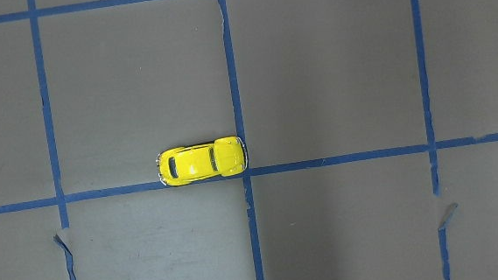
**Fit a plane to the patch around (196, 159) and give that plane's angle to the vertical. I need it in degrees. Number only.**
83

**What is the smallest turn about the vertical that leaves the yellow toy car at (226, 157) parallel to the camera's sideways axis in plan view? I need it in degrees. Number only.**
11

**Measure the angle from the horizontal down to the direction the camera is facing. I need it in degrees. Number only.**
87

